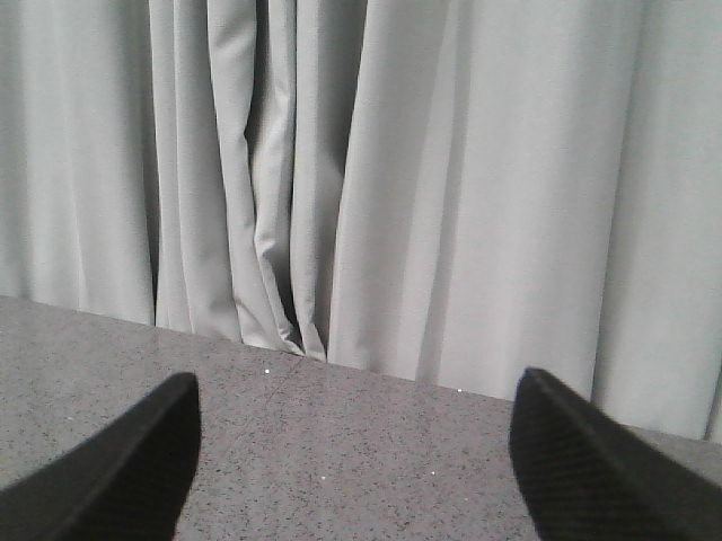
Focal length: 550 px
Along the camera's viewing axis, the spot at pixel (357, 19) is 55.9 cm out.
The camera is separated from the spot at pixel (376, 470) by 47.9 cm.
From the lens, the spot at pixel (586, 478) is about 8.5 cm away.
